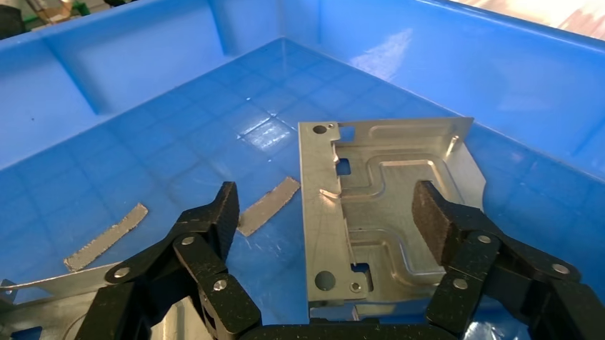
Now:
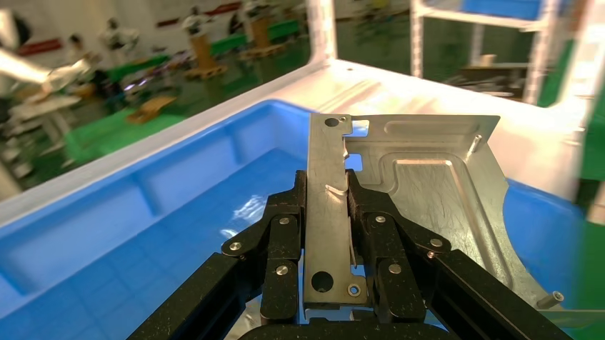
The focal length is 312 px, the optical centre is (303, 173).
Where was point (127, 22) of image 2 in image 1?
out of view
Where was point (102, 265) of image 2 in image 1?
[13, 176]
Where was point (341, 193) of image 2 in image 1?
moved
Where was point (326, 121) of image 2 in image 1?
moved
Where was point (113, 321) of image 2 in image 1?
[4, 255]
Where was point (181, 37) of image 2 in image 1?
out of view
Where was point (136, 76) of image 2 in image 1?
out of view
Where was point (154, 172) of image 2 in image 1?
[85, 45]
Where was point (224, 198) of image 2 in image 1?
[199, 98]
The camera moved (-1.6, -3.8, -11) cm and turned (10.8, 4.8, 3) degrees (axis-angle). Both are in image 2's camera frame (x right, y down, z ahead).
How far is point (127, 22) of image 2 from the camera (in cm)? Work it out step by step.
Same point in image 1: out of view, so can't triangulate
Depth ≈ 321.0 cm
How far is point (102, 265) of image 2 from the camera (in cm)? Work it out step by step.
Same point in image 1: (13, 176)
Lens distortion: small
Without the rotation = (13, 176) rotated by (-10.8, -4.8, -3) degrees = (-46, 257)
Disparity in x = -46 - 102 = -148 px
Pixels from centre = -46 - 303 = -349 px
Depth = (focal length * move right - pixels from centre * move ahead) / disparity = (312 * (-1.6) - (-349) * (-11)) / (-148) = (-499.2 - 3839) / (-148) = -4338.2 / (-148) = 29.3 cm
